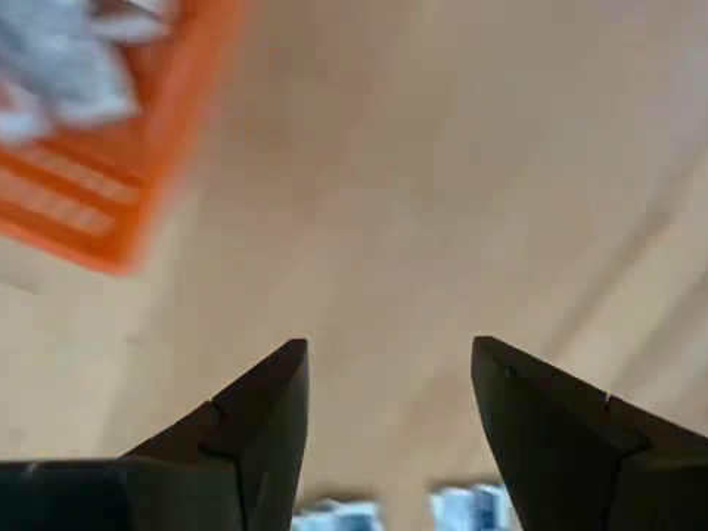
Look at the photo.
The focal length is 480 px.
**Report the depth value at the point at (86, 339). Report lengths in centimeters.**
21.9 centimetres

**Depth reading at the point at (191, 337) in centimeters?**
22.4 centimetres

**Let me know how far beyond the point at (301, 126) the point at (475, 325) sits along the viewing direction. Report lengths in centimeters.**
4.7 centimetres

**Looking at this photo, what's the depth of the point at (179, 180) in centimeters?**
19.3 centimetres

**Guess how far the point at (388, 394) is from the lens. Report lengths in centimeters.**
25.0 centimetres

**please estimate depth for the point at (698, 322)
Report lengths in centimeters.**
24.9 centimetres

